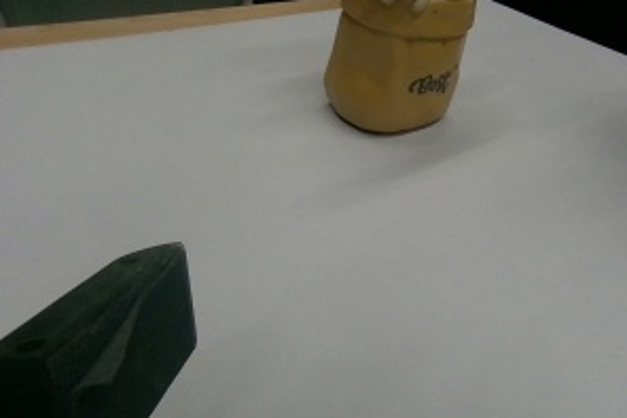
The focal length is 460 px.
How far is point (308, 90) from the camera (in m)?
0.316
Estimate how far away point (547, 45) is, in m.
0.466
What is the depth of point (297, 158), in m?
0.252
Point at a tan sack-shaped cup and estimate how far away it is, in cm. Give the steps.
Pixel: (390, 77)
Opposite edges: (335, 38), (459, 67)
Apparent size = sqrt((459 - 335)**2 + (67 - 38)**2) = 127 px
Physical size ~ 7.6 cm
Distance from the camera = focal length * physical size / apparent size = 460 * 7.6 / 127 = 27.5 cm
